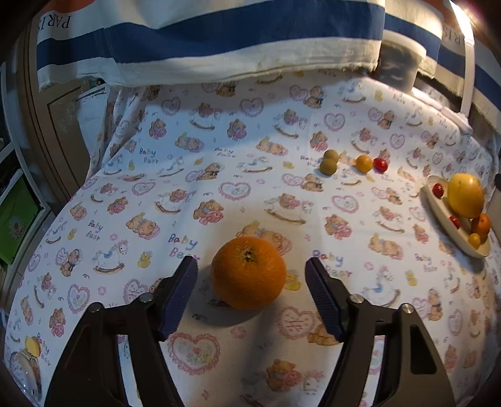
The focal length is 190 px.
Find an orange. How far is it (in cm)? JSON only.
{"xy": [248, 271], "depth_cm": 10.6}
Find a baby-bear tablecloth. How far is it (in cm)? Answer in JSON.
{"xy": [218, 162], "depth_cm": 25.5}
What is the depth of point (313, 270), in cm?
9.9
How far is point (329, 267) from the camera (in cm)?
14.8
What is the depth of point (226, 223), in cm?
18.1
